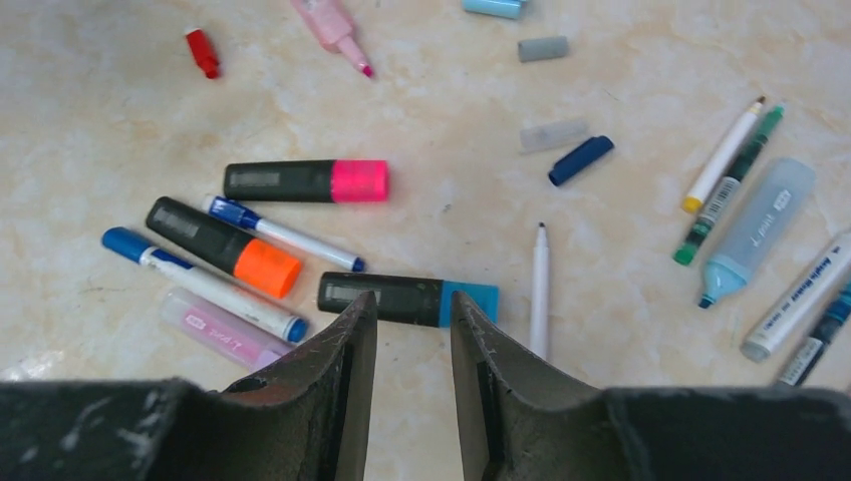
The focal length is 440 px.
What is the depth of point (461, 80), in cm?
28.8
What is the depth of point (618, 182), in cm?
26.7
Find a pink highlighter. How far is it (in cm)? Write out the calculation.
Pixel: (335, 42)
Edges: (322, 45), (353, 23)
Size in the image = √((353 − 322)² + (45 − 23)²) = 38 px
Real size ≈ 2.5 cm
Distance = focal length × real size / size in the image = 440 × 2.5 / 38 = 28.9 cm
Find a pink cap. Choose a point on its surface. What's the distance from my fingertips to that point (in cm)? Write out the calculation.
Where the fingertips would meet: at (414, 303), depth ≈ 14.9 cm
Pink cap: at (358, 175), depth ≈ 26.3 cm
Ahead = object depth − fingertip depth = 26.3 − 14.9 = 11.4 cm
Right of the fingertips ≈ -3.7 cm
Down from the fingertips ≈ -6.1 cm
Distance = √(ahead² + right² + down²) = √(11.4² + (-3.7)² + (-6.1)²) = 13.4 cm
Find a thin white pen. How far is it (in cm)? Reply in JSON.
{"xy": [737, 135], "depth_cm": 26.0}
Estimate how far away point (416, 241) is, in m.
0.270
